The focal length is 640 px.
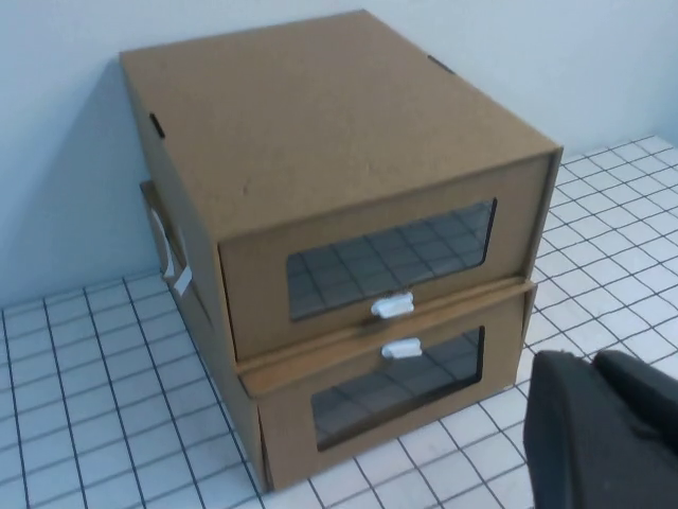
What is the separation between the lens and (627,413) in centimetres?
9.1

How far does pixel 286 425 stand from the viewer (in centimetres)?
52.5

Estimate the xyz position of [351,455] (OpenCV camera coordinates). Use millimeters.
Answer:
(17, 178, 594)

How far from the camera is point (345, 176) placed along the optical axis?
46.0 centimetres

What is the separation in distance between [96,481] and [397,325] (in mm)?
310

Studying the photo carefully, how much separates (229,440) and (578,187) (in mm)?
612

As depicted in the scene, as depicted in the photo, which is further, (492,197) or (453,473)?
(453,473)

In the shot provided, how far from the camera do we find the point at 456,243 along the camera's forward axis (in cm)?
51.8

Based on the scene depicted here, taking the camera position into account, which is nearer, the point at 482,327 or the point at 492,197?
the point at 492,197

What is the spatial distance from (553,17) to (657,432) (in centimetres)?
83.4

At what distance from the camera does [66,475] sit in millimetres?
591

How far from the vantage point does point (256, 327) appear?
1.555 feet

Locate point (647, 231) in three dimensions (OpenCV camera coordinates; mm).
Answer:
(412, -41, 846)

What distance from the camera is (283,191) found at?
0.45 m

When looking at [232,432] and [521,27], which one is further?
[521,27]

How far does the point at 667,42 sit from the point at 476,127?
589 mm

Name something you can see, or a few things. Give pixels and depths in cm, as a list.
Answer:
- shoe box [317, 127]: 51.8 cm
- white strap [170, 256]: 63.1 cm
- pale wall [63, 159]: 67.8 cm

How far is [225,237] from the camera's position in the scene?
0.41 m
